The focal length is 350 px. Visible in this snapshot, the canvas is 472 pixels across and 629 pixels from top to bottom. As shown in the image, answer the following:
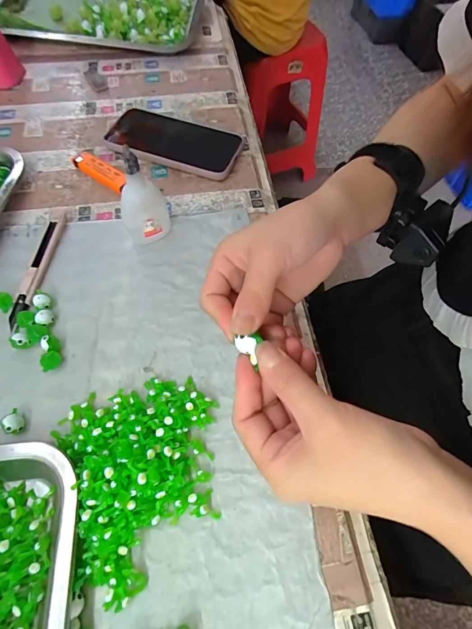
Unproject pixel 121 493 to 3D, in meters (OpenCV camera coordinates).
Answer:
(-0.077, 0.120, 0.234)

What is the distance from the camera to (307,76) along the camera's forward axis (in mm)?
1206

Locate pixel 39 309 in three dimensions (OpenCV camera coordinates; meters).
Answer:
(-0.179, -0.004, 0.319)

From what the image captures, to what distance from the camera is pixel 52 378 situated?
0.961ft

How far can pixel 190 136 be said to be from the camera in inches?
17.43

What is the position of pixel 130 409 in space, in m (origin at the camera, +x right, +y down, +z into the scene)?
(-0.082, 0.074, 0.272)

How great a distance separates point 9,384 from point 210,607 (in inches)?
8.87

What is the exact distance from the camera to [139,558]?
23.5 centimetres

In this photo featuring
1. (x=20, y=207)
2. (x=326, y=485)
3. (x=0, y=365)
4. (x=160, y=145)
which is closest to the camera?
(x=326, y=485)

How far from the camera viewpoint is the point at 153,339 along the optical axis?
311 mm

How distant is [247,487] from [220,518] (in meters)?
0.027

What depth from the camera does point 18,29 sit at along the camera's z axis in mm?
525

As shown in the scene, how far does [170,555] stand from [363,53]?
2796 millimetres

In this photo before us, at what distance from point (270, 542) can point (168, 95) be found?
0.538m

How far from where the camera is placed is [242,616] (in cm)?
22.0

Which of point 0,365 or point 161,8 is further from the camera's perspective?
point 161,8

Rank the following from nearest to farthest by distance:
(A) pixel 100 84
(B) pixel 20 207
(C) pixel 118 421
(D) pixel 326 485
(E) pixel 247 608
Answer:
(D) pixel 326 485 → (E) pixel 247 608 → (C) pixel 118 421 → (B) pixel 20 207 → (A) pixel 100 84

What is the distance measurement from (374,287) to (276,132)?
1.487 m

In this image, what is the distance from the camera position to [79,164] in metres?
0.410

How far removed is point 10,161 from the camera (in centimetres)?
40.9

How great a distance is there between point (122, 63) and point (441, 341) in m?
0.574

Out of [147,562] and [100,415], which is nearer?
[147,562]

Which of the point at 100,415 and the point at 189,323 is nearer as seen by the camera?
the point at 100,415
